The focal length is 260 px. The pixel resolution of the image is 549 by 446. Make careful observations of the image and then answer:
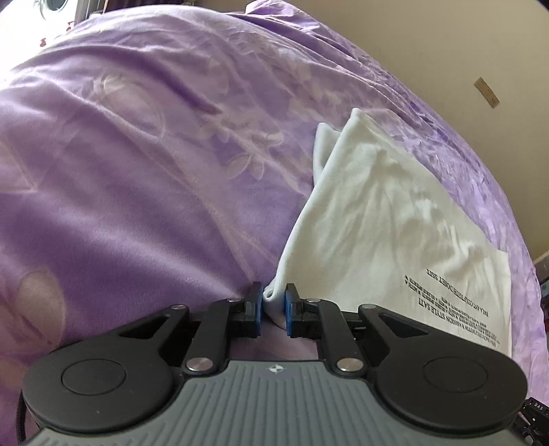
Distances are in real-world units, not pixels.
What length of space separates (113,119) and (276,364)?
16.7cm

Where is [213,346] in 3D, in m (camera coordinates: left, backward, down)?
(0.018, -0.068, 0.035)

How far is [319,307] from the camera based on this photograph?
99 mm

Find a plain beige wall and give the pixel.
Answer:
(480,45)

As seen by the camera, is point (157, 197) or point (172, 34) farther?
point (172, 34)

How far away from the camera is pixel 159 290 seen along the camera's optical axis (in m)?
0.109

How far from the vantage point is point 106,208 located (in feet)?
0.364

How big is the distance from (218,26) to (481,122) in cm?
200.4

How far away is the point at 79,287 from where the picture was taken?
8.4 centimetres

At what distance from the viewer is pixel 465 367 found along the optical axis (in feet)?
0.157

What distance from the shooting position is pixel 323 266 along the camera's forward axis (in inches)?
6.67

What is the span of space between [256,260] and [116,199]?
0.089 meters

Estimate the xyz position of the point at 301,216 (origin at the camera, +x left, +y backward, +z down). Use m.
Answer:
(-0.020, -0.182, -0.008)

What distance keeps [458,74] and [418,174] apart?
5.445 feet

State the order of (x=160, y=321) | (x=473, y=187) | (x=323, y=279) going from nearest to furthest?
(x=160, y=321), (x=323, y=279), (x=473, y=187)

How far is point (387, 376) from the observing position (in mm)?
52

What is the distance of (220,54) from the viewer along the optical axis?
23.0 cm

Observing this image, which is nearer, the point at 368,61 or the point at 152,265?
the point at 152,265
